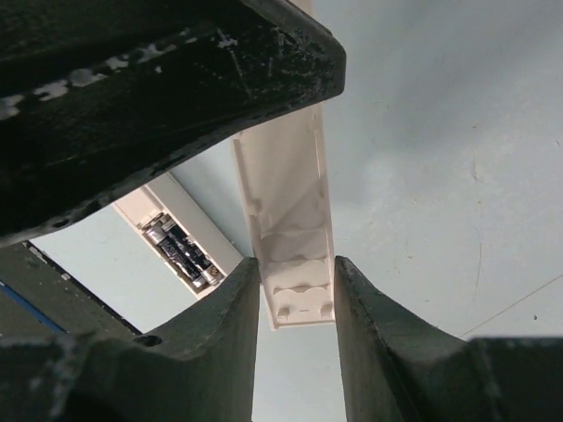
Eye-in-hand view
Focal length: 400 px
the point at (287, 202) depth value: 0.133 m
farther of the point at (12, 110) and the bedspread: no bedspread visible
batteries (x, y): (181, 246)
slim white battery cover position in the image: (288, 197)
